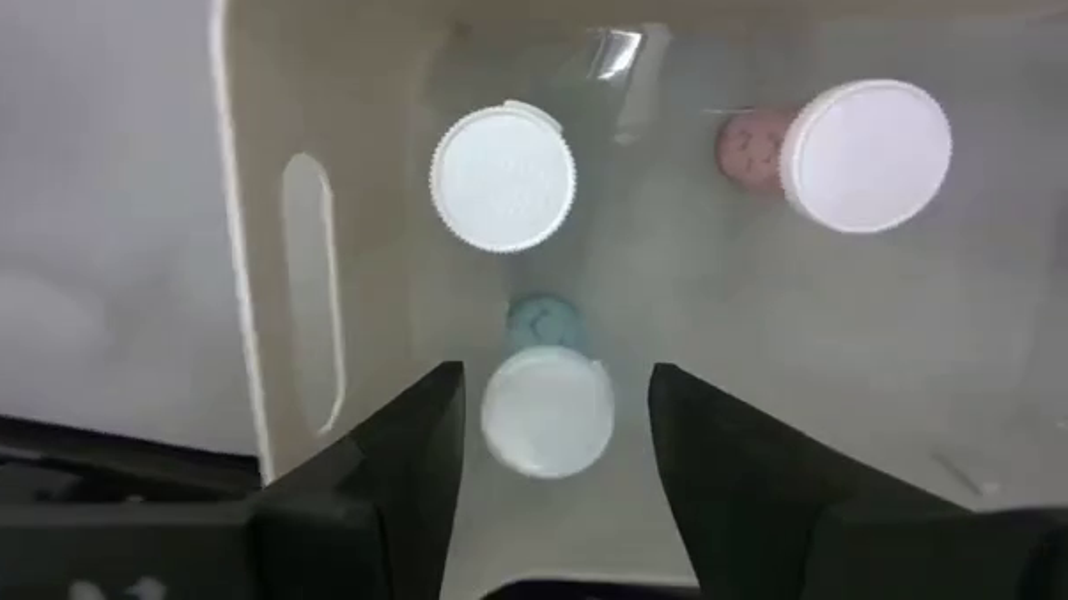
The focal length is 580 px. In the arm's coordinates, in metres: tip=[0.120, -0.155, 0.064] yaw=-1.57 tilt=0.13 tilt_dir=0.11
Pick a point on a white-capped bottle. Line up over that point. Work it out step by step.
White-capped bottle: pixel (546, 411)
Where the gripper would land: (554, 358)
Offset right in the image: about -0.002 m
Offset up in the image: about -0.012 m
Image right, in the arm's axes = (cos(yaw), sin(yaw)) = (cos(-1.57), sin(-1.57)) = (0.001, -1.000)
Image up, in the arm's axes = (-sin(yaw), cos(yaw)) = (1.000, 0.001)
Move = offset right * image right + offset up * image up = -0.002 * (0.001, -1.000) + (-0.012) * (1.000, 0.001) = (-0.012, 0.002) m
Target = tip + move = (0.120, -0.155) + (-0.012, 0.002) = (0.108, -0.153) m
Length of the move = sqrt((-0.012)^2 + 0.002^2) = 0.012 m
Lined up to begin with (within 0.02 m)? 0.012 < 0.02, so yes
